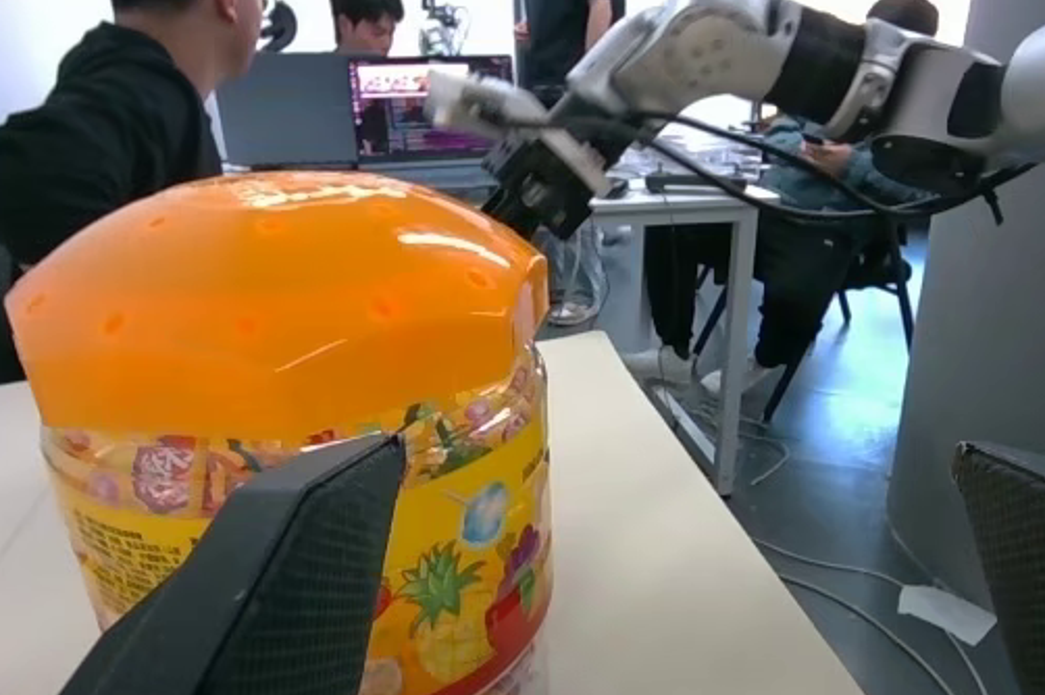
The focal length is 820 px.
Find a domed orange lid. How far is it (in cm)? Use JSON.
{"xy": [282, 306], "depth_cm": 18.5}
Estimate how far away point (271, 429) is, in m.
0.187
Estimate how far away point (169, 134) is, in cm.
89.6
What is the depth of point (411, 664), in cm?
22.1
